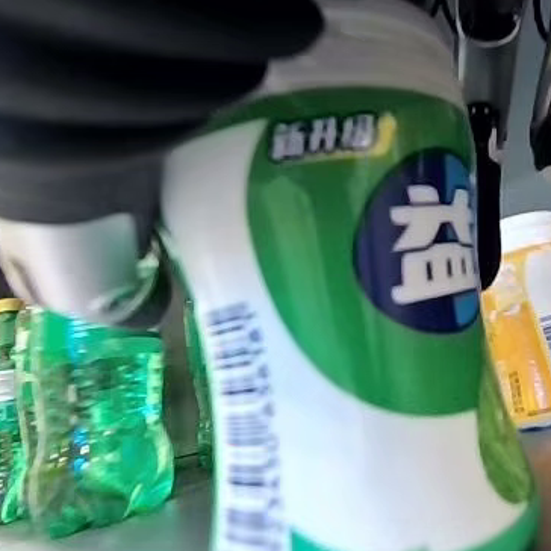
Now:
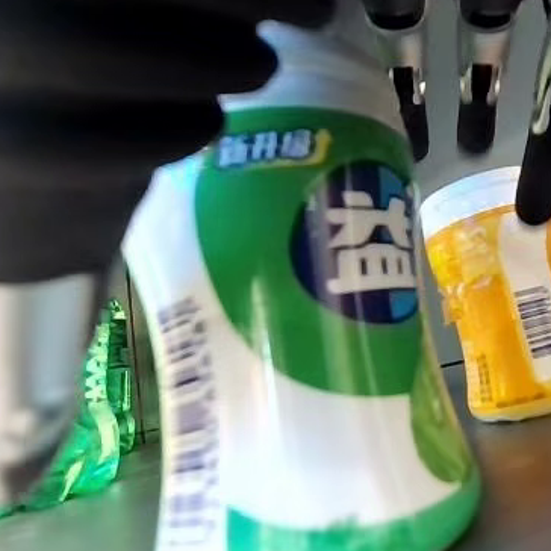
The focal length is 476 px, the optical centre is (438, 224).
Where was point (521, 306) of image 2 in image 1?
[546, 329]
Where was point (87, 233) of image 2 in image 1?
on the gripper
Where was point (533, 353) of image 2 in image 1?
out of view
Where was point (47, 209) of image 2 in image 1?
on the gripper
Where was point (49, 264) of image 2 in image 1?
on the gripper
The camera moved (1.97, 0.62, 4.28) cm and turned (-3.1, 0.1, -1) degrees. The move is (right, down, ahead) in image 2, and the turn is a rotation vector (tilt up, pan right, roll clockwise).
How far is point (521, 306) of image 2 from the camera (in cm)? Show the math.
Match in image 1: (546, 329)
Lens distortion: small
Without the rotation = (546, 329) rotated by (3.1, -0.1, 1) degrees = (542, 304)
Shift in x = 542 - 521 = 21 px
Pixels from centre = 542 - 438 = 104 px
Depth = (focal length * move right - pixels from centre * move ahead) / shift = (476 * 1.97 - 104 * 4.28) / 21 = (937.72 - 445.12) / 21 = 492.6 / 21 = 23.5 cm
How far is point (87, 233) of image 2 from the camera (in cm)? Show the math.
Match in image 1: it moves with the camera, so can't triangulate
Depth: about 7.0 cm
